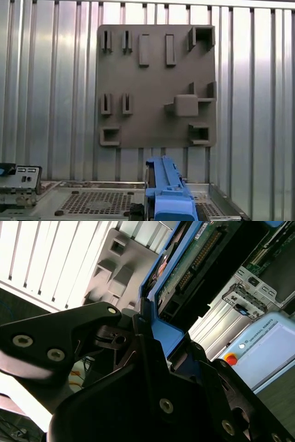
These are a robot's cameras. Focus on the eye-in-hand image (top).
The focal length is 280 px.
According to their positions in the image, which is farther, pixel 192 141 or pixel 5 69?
pixel 5 69

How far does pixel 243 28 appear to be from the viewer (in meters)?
0.499

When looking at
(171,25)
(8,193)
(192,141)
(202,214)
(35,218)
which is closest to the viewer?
(202,214)

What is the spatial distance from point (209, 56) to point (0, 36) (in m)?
0.374

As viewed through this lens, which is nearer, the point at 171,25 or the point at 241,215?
the point at 241,215

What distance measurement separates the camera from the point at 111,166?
0.489 metres

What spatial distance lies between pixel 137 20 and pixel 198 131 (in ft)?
0.737

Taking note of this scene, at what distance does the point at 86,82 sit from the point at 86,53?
0.050 m

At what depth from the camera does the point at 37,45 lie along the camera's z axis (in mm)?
487

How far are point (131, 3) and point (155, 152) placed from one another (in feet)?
0.893

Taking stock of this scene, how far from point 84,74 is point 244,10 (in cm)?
31.7

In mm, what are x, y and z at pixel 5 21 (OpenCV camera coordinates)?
(-253, -159, 485)

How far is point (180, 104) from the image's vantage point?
0.348 m

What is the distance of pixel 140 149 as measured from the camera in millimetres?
491

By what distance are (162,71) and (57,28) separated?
203 mm

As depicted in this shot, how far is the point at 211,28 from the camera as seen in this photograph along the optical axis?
453mm

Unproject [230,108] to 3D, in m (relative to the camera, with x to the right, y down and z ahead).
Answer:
(0.150, -0.004, 0.498)

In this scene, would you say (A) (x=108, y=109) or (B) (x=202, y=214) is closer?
(B) (x=202, y=214)

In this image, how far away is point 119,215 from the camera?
1.087ft

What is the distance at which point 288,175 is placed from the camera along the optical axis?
50.2 centimetres

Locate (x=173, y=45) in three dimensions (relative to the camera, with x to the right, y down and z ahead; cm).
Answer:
(4.5, -11.3, 47.8)

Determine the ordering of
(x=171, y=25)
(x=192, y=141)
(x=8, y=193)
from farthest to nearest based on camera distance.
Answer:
(x=171, y=25)
(x=192, y=141)
(x=8, y=193)

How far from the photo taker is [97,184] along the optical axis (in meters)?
0.460
